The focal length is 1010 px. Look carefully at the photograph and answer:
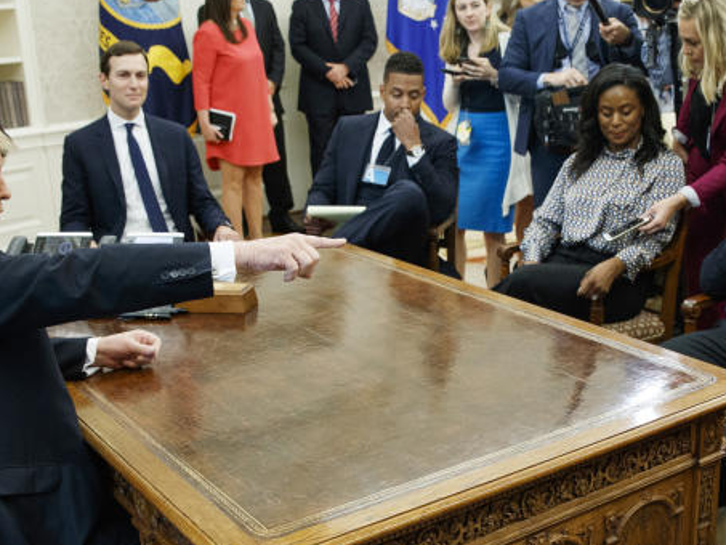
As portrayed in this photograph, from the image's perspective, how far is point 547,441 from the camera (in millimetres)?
1782

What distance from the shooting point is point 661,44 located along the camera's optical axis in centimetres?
437

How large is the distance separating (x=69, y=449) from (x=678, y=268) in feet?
6.96

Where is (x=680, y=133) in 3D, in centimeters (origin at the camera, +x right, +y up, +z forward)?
(121, 53, 381)

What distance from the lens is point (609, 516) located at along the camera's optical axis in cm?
187

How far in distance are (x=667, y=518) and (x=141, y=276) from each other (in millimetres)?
1134

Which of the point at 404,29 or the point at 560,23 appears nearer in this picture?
the point at 560,23

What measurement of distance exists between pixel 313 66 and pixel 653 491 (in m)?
5.15

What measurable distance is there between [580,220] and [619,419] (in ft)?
5.43

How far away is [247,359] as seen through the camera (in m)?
2.33

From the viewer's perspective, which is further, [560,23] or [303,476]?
[560,23]

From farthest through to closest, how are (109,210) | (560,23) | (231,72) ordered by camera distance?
(231,72) → (560,23) → (109,210)

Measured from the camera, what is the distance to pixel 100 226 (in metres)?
3.68

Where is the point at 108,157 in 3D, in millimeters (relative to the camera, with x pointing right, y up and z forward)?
(-857, 382, 3640)

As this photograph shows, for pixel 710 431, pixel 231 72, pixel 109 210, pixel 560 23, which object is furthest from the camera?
pixel 231 72

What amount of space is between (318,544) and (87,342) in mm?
998

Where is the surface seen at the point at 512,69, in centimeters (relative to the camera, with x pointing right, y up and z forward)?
(67, 90, 455)

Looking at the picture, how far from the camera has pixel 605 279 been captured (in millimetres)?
3181

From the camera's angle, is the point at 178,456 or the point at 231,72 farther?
the point at 231,72

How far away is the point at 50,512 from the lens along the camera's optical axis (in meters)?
1.95

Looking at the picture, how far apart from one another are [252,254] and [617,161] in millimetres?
1847

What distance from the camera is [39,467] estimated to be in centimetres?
194

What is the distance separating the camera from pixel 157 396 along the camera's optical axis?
2.15 m
